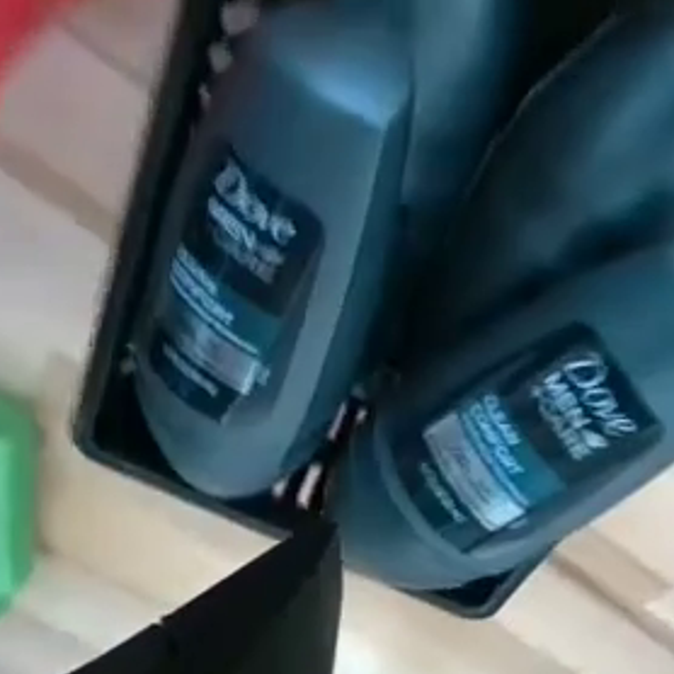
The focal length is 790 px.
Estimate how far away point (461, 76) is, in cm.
13.5
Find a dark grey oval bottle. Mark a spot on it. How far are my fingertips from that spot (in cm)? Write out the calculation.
Where the fingertips would meet: pixel (533, 565), depth ~ 10.9 cm
Dark grey oval bottle: pixel (284, 212), depth ~ 12.4 cm
Ahead = object depth - fingertip depth = 12.4 - 10.9 = 1.5 cm
Right of the fingertips ~ -3.7 cm
Down from the fingertips ~ -5.3 cm
Total distance = sqrt(ahead**2 + right**2 + down**2) = sqrt(1.5**2 + (-3.7)**2 + (-5.3)**2) = 6.6 cm
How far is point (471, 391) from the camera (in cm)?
14.9
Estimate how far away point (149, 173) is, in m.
0.140
